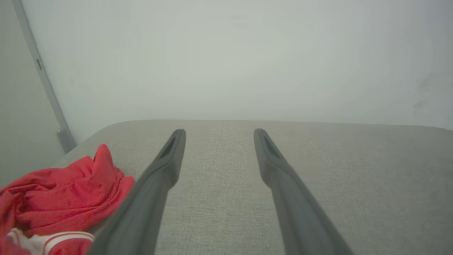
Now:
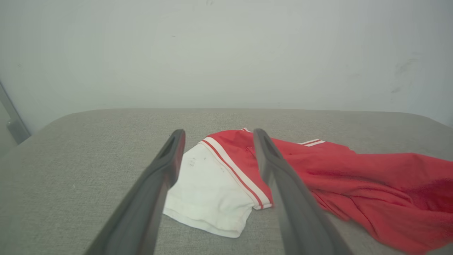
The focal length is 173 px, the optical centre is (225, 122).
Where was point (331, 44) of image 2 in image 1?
[350, 61]
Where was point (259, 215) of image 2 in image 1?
hidden
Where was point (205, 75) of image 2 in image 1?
[230, 91]
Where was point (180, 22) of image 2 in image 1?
[210, 45]
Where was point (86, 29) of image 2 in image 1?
[131, 52]
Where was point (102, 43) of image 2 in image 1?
[142, 64]
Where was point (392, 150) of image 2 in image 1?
[412, 160]
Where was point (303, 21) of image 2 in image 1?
[321, 41]
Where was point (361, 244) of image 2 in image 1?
[379, 240]
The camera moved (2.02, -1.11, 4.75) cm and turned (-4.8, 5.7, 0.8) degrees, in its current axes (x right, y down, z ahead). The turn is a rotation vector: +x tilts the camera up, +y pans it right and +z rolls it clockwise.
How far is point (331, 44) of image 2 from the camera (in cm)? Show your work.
In image 1: (350, 61)
Lens distortion: small
Corrected for the turn = (350, 61) rotated by (4.8, -5.7, -0.8) degrees = (328, 47)
Shift in x = 328 - 331 = -3 px, too small to triangulate
Depth by eye ≈ 55.6 cm
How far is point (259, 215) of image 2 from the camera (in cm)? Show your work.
In image 1: hidden, so can't triangulate
Depth by eye ≈ 20.6 cm
